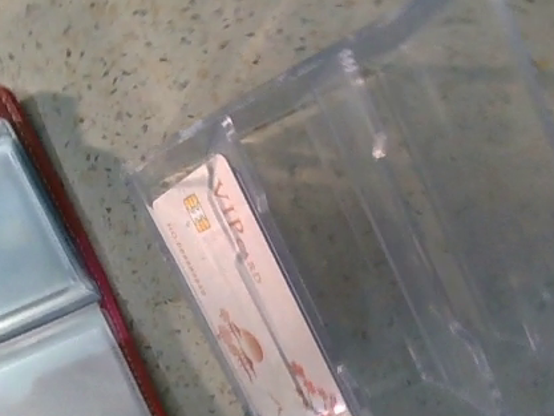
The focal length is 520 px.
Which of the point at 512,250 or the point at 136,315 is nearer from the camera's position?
the point at 512,250

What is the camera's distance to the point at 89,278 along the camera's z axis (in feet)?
0.62

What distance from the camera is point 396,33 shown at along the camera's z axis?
0.17m

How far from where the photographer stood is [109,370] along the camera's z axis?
0.622 ft

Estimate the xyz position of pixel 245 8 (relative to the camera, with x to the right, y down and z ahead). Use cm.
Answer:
(-1.0, -6.6, 18.0)

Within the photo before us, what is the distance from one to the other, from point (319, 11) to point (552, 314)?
0.13 m

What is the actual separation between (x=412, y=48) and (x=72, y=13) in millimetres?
117

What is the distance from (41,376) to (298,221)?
0.11m

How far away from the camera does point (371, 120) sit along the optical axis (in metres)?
0.18

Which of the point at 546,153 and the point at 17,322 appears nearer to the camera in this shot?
the point at 546,153

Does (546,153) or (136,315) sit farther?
(136,315)

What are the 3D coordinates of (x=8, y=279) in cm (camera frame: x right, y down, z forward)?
(-9.7, 2.6, 18.9)

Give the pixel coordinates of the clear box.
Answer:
(445,225)

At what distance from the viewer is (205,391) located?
194mm

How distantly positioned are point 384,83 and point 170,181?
8.1 cm

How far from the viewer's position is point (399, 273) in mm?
180

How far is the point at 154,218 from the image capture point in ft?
0.62

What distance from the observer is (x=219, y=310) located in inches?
6.98
